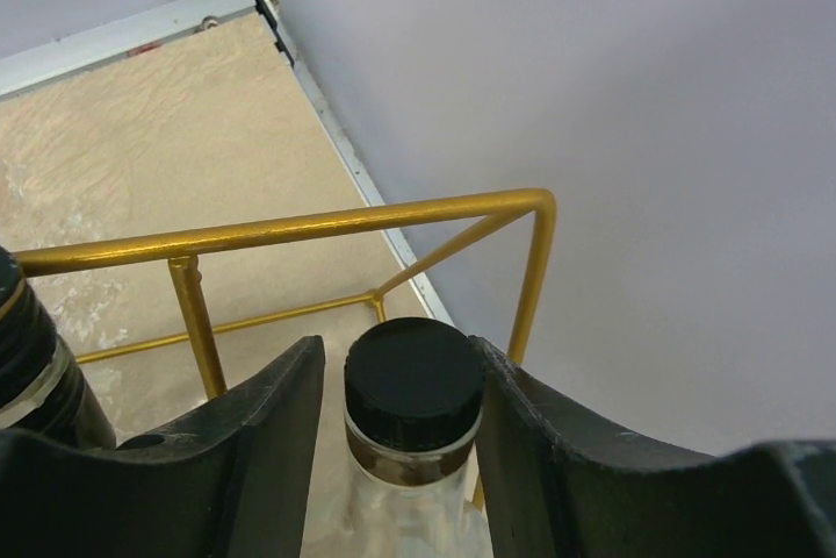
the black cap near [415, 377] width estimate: 3 centimeters
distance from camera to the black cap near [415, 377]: 10 centimeters
